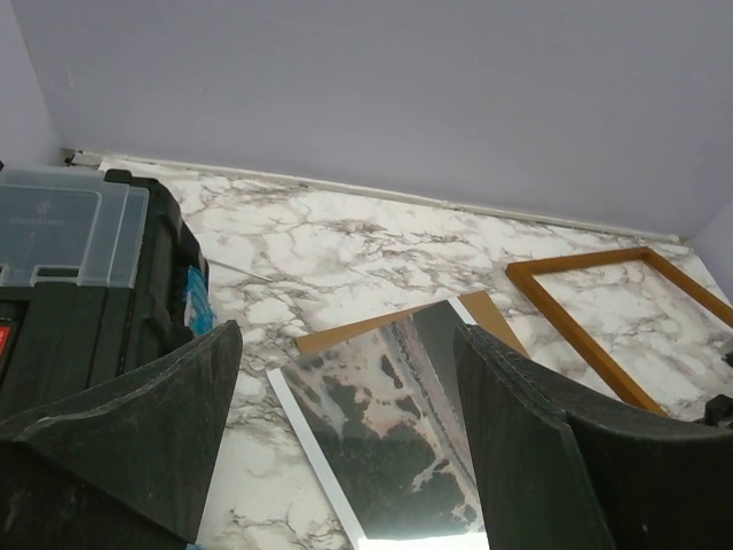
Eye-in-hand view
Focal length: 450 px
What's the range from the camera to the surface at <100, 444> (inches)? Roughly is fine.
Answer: From the lens, the surface at <100, 444> is about 3 in away.
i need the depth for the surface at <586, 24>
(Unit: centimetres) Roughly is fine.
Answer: In camera coordinates, the surface at <586, 24> has a depth of 58 cm.
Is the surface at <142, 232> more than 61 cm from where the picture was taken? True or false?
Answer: False
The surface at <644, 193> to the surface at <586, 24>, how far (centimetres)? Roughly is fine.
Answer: Measured point to point, the surface at <644, 193> and the surface at <586, 24> are 38 cm apart.
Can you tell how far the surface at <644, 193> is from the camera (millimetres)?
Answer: The surface at <644, 193> appears at a camera distance of 835 mm.
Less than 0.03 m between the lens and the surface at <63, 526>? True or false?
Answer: False
